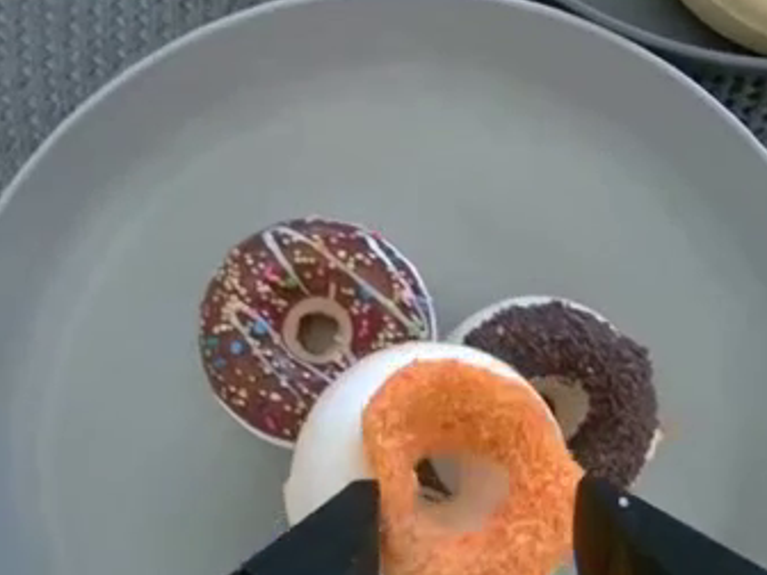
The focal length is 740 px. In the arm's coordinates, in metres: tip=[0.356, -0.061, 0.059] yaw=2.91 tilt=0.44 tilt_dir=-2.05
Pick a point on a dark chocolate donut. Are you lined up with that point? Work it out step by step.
Dark chocolate donut: at (585, 389)
Going straight down, the gripper lands at: (453, 510)
Gap right in the picture ≈ 0.034 m
Gap up in the picture ≈ 0.021 m
Picture right, in the arm's axes = (cos(yaw), sin(yaw)) = (cos(2.91), sin(2.91)) = (-0.973, 0.230)
Picture up, in the arm's axes = (-sin(yaw), cos(yaw)) = (-0.230, -0.973)
Move = gap right * picture right + gap up * picture up = 0.034 * (-0.973, 0.230) + 0.021 * (-0.230, -0.973) = (-0.038, -0.013) m
New position = tip + move = (0.356, -0.061) + (-0.038, -0.013) = (0.318, -0.074) m
Distance to move = sqrt((-0.038)^2 + (-0.013)^2) = 0.040 m
Lined up (within 0.02 m)? 0.040 >= 0.02, so no
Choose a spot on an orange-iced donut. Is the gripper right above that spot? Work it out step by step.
Orange-iced donut: at (466, 489)
Going straight down, the gripper lands at: (453, 510)
Gap right in the picture ≈ 0.003 m
Gap up in the picture ≈ 0.003 m
Picture right, in the arm's axes = (cos(yaw), sin(yaw)) = (cos(2.91), sin(2.91)) = (-0.973, 0.230)
Picture up, in the arm's axes = (-sin(yaw), cos(yaw)) = (-0.230, -0.973)
Move = gap right * picture right + gap up * picture up = 0.003 * (-0.973, 0.230) + 0.003 * (-0.230, -0.973) = (-0.004, -0.002) m
New position = tip + move = (0.356, -0.061) + (-0.004, -0.002) = (0.352, -0.063) m
Distance to move = sqrt((-0.004)^2 + (-0.002)^2) = 0.004 m
Lined up (within 0.02 m)? 0.004 < 0.02, so yes
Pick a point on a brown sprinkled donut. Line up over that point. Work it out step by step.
Brown sprinkled donut: at (313, 327)
Going straight down, the gripper lands at: (453, 510)
Gap right in the picture ≈ -0.020 m
Gap up in the picture ≈ 0.034 m
Picture right, in the arm's axes = (cos(yaw), sin(yaw)) = (cos(2.91), sin(2.91)) = (-0.973, 0.230)
Picture up, in the arm's axes = (-sin(yaw), cos(yaw)) = (-0.230, -0.973)
Move = gap right * picture right + gap up * picture up = -0.020 * (-0.973, 0.230) + 0.034 * (-0.230, -0.973) = (0.012, -0.038) m
New position = tip + move = (0.356, -0.061) + (0.012, -0.038) = (0.368, -0.099) m
Distance to move = sqrt(0.012^2 + (-0.038)^2) = 0.040 m
Lined up already (within 0.02 m)? 0.040 >= 0.02, so no
